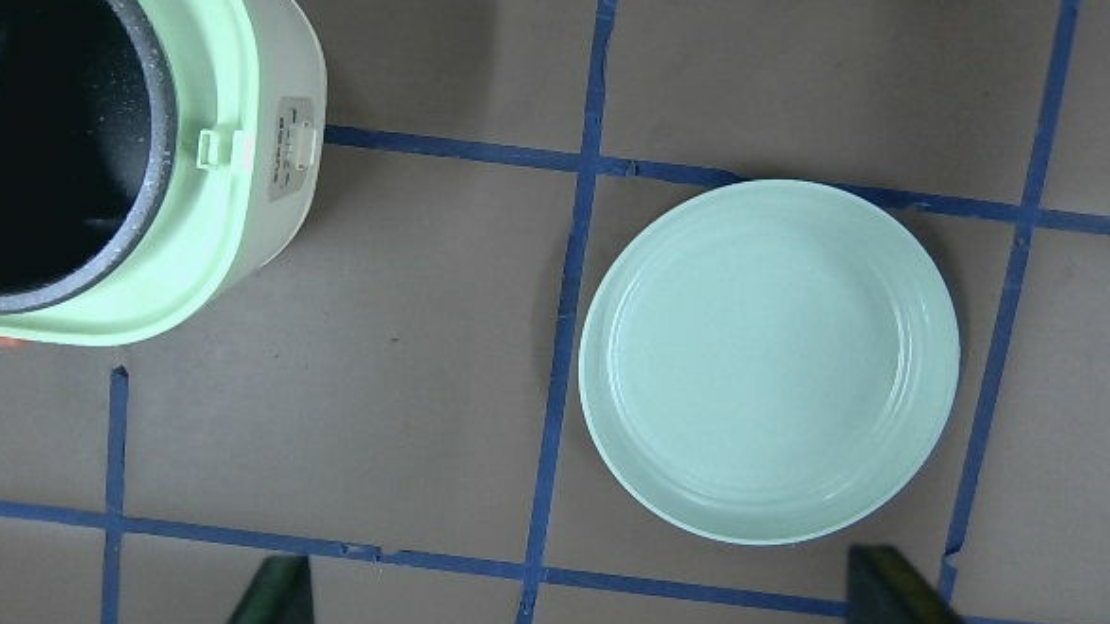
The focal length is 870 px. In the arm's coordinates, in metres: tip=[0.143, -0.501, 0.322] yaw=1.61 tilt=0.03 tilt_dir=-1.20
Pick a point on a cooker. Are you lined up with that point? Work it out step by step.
Cooker: at (33, 110)
Where the gripper would land: (550, 295)
Error right in the image ≈ -0.238 m
Error up in the image ≈ 0.102 m
Image right, in the arm's axes = (cos(yaw), sin(yaw)) = (cos(1.61), sin(1.61)) = (-0.039, 0.999)
Image up, in the arm's axes = (-sin(yaw), cos(yaw)) = (-0.999, -0.039)
Move = error right × image right + error up × image up = -0.238 × (-0.039, 0.999) + 0.102 × (-0.999, -0.039) = (-0.093, -0.242) m
Target = tip + move = (0.143, -0.501) + (-0.093, -0.242) = (0.050, -0.743) m
Distance to move = √((-0.093)² + (-0.242)²) = 0.259 m
Lined up (within 0.02 m)? 0.259 ≥ 0.02, so no
